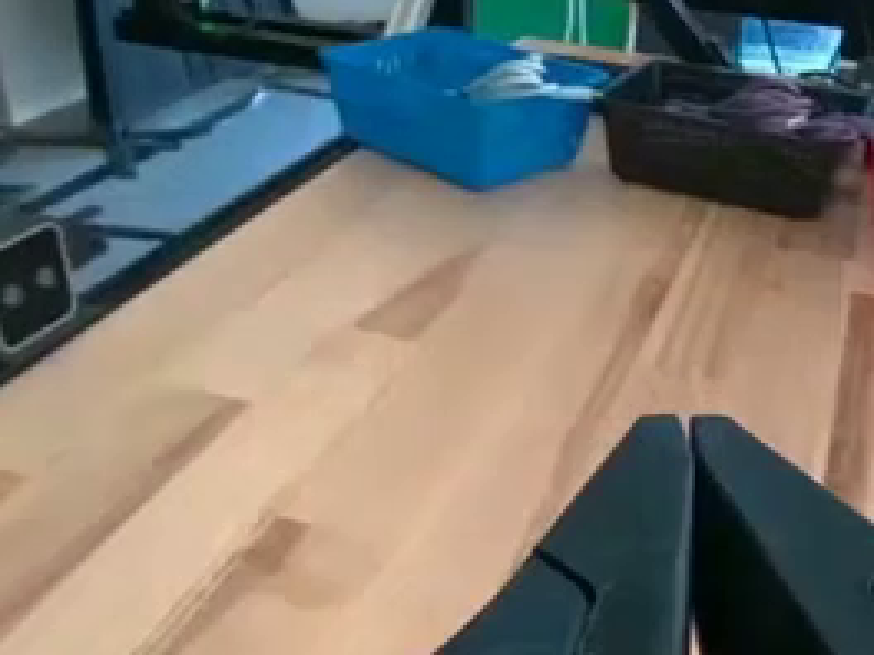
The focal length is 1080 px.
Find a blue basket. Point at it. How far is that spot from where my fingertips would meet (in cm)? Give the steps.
Where the fingertips would meet: pixel (701, 454), depth ≈ 10.9 cm
Blue basket: pixel (468, 140), depth ≈ 62.4 cm
Forward = object depth - fingertip depth = 62.4 - 10.9 = 51.5 cm
Right of the fingertips ≈ -8.6 cm
Down from the fingertips ≈ -9.5 cm
Total distance = √(forward² + right² + down²) = √(51.5² + (-8.6)² + (-9.5)²) = 53.1 cm
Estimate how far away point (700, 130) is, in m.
0.630
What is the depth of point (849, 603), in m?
0.066
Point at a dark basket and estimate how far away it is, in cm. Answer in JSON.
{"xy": [696, 157], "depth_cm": 63.8}
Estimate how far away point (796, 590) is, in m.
0.068
